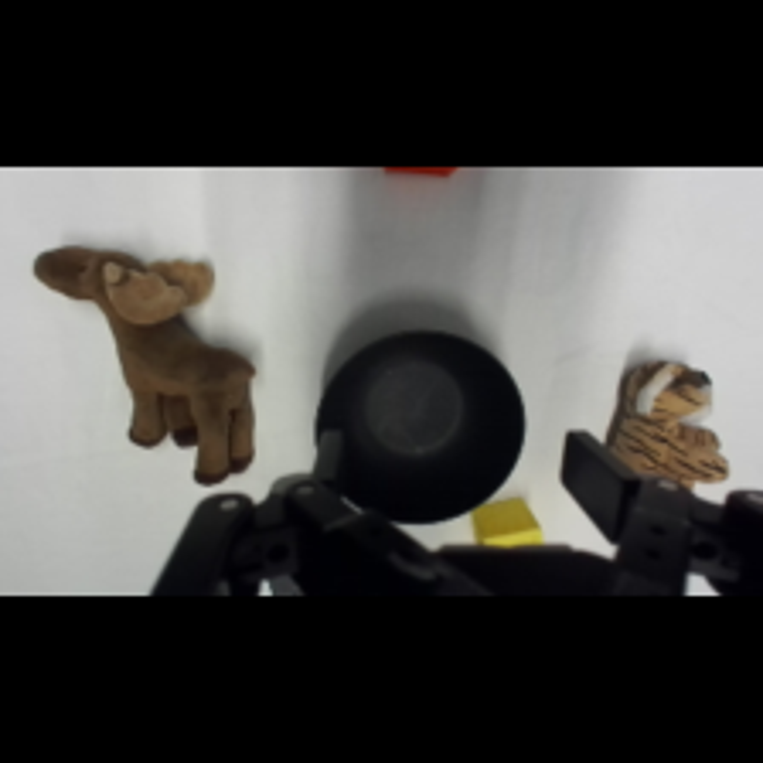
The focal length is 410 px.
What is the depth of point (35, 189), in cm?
34.3
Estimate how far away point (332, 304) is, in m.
0.38
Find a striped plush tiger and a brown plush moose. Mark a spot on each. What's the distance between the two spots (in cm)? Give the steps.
Striped plush tiger: pixel (669, 427), depth ≈ 36.5 cm
Brown plush moose: pixel (168, 355), depth ≈ 33.5 cm
Difference in the image plane ≈ 43.3 cm
Depth difference = 36.5 - 33.5 = 3.0 cm
Total distance = √(difference in the image plane² + depth difference²) = √(43.3² + 3.0²) = 43.4 cm
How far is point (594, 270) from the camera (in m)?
0.37
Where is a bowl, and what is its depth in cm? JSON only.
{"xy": [420, 424], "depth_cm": 40.4}
